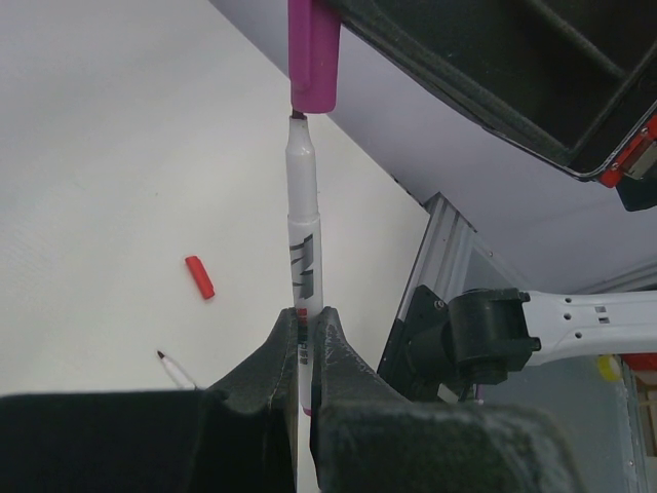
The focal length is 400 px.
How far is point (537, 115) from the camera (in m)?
0.100
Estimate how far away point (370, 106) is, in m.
0.606
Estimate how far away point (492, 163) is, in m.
0.600
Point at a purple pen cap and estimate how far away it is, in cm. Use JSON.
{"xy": [313, 25], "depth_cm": 8.4}
